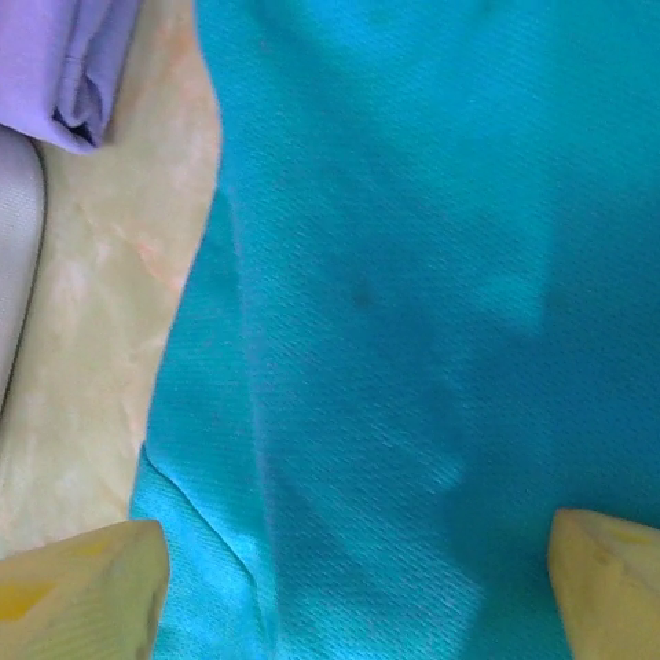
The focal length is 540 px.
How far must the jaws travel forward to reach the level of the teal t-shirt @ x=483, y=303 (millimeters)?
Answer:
25 mm
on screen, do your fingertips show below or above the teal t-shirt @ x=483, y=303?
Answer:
below
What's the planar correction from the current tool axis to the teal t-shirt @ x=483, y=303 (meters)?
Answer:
0.024 m right and 0.034 m up
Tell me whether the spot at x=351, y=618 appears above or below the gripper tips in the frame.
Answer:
below
